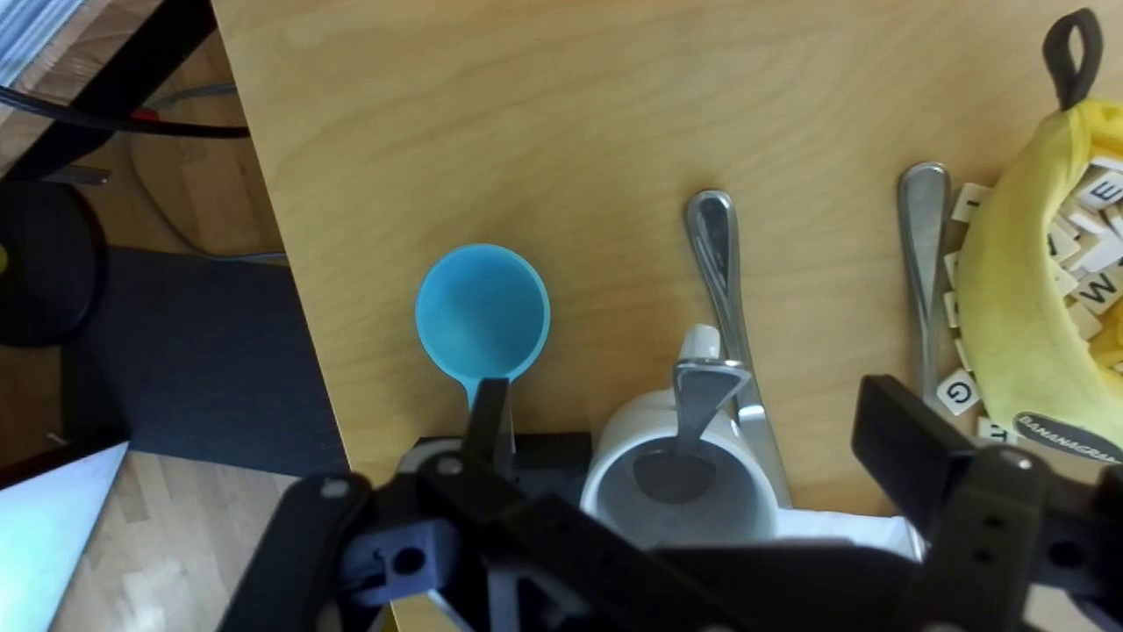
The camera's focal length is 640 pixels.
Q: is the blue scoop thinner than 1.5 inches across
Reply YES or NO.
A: NO
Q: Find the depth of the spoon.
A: About 8.7 inches
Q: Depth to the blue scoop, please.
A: About 14.4 inches
